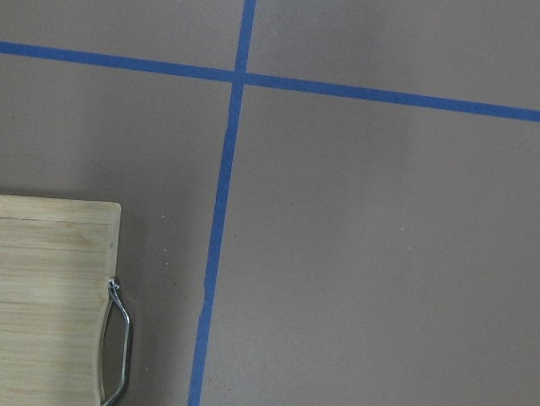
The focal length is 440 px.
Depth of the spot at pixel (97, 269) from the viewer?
Approx. 0.365 metres
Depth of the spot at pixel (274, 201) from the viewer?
Approx. 0.388 metres
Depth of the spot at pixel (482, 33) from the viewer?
Approx. 0.402 metres
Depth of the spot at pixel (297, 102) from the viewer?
Approx. 0.391 metres
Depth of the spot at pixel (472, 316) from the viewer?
Approx. 0.394 metres
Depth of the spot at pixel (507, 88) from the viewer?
Approx. 0.401 metres
